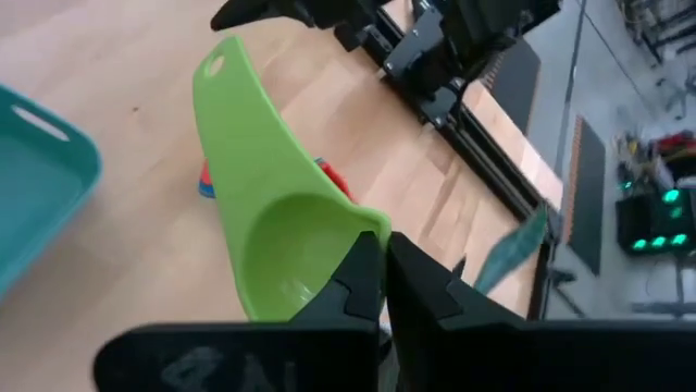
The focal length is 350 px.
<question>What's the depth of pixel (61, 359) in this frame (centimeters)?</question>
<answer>24.2 centimeters</answer>
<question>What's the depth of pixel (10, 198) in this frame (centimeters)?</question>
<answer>24.9 centimeters</answer>
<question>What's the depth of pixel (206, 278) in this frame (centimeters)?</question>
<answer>31.0 centimeters</answer>
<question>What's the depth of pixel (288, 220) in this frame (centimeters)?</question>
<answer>12.7 centimeters</answer>
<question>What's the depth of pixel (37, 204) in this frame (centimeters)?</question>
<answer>25.6 centimeters</answer>
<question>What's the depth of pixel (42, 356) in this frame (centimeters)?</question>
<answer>23.7 centimeters</answer>
